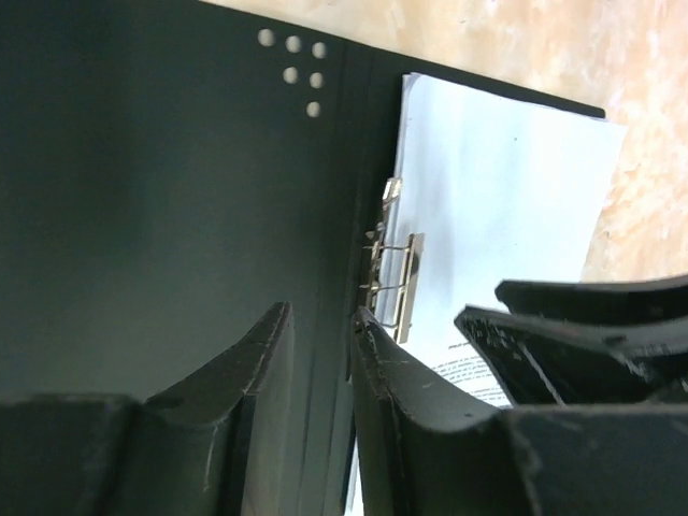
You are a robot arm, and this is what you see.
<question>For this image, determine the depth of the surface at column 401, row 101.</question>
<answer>27.8 cm</answer>
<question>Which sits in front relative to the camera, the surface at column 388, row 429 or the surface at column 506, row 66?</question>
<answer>The surface at column 388, row 429</answer>
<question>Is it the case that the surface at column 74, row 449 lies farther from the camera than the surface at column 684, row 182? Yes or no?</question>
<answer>No</answer>
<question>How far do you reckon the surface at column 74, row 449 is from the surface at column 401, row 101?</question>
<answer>27.5 cm</answer>
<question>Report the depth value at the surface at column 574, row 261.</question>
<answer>41.1 cm</answer>
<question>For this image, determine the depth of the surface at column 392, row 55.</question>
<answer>26.8 cm</answer>
